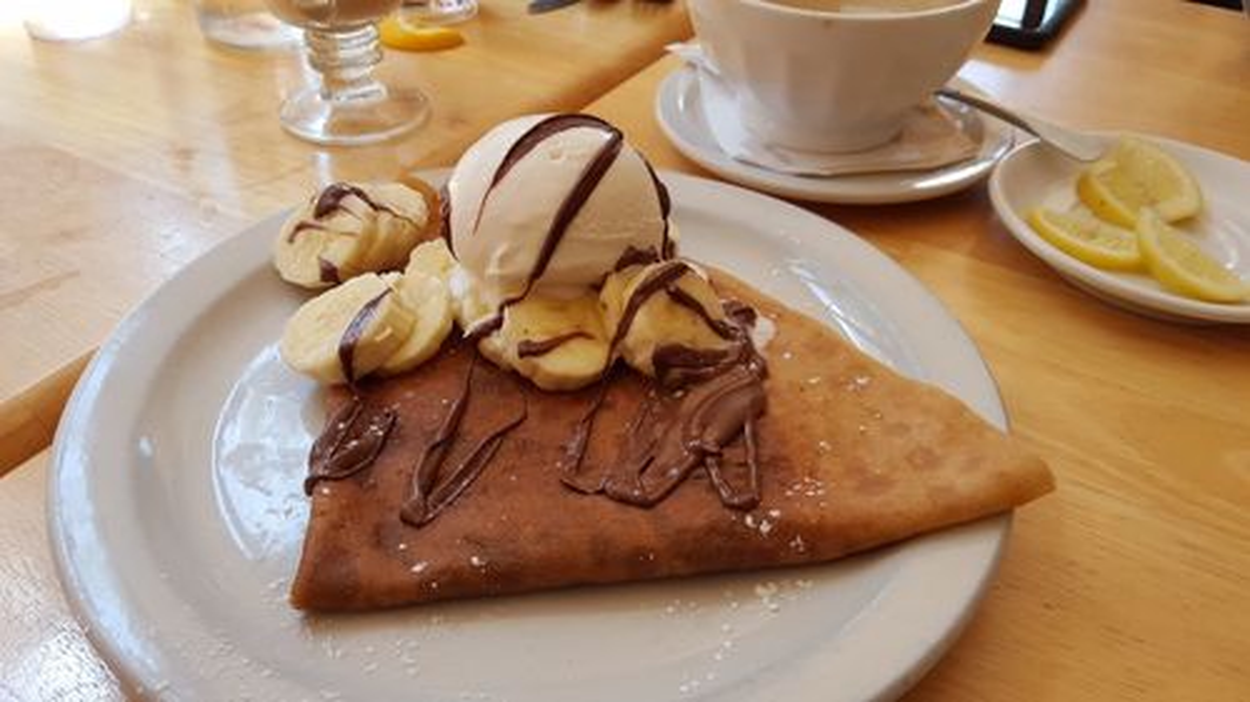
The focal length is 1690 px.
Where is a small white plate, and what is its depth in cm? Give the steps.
Location: (823, 188)
Opposite edges: (661, 128), (983, 176)
Size in the image = sqrt((983 - 661)^2 + (176 - 128)^2) = 326 px
Physical size: about 12.4 cm
Distance = focal length * physical size / size in the image = 1690 * 12.4 / 326 = 64.3 cm
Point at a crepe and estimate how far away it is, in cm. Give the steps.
Location: (561, 538)
Opposite edges: (313, 515), (1041, 463)
Size in the image = sqrt((1041 - 313)^2 + (515 - 463)^2) = 730 px
Physical size: about 20.1 cm
Distance = focal length * physical size / size in the image = 1690 * 20.1 / 730 = 46.5 cm
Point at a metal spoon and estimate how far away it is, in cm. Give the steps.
Location: (1036, 126)
Opposite edges: (941, 88), (1101, 153)
Size in the image = sqrt((1101 - 941)^2 + (153 - 88)^2) = 173 px
Physical size: about 6.5 cm
Distance = focal length * physical size / size in the image = 1690 * 6.5 / 173 = 63.5 cm
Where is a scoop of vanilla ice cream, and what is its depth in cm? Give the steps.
Location: (536, 203)
Opposite edges: (451, 223), (661, 186)
Size in the image = sqrt((661 - 451)^2 + (223 - 186)^2) = 213 px
Physical size: about 6.6 cm
Distance = focal length * physical size / size in the image = 1690 * 6.6 / 213 = 52.4 cm
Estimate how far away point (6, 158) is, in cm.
66.4
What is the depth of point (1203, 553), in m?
0.478
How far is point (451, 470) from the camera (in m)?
0.481
